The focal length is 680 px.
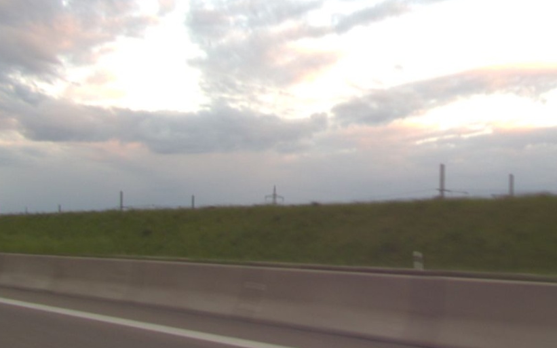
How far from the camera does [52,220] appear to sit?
8178 cm

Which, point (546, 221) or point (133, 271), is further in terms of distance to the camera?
point (546, 221)

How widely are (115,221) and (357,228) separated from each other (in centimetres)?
3355

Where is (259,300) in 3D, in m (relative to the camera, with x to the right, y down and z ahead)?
(-0.27, 1.88, 10.40)

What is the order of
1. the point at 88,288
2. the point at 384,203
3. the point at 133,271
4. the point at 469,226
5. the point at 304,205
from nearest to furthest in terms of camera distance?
the point at 133,271, the point at 88,288, the point at 469,226, the point at 384,203, the point at 304,205

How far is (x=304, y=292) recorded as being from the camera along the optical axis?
9.66 metres

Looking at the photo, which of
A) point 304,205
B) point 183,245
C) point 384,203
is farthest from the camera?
point 183,245

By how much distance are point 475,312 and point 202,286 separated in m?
5.54

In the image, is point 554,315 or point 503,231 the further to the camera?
point 503,231

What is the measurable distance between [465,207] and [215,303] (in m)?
28.9

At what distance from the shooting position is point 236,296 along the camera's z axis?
10.9m

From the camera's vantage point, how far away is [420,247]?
35440 mm

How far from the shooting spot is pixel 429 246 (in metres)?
35.3

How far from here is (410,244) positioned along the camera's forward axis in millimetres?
36203

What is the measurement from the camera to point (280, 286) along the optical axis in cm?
1006

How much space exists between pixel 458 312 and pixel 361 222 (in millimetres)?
34795

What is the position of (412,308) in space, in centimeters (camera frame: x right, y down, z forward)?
(164, 159, 808)

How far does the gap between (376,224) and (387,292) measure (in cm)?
3301

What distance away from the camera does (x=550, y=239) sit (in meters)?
30.1

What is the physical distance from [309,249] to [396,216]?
575cm

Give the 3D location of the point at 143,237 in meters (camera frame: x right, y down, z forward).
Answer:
(-11.10, 5.30, 59.20)

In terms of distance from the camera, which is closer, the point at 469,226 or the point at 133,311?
the point at 133,311

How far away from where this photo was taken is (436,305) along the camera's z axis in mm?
7811
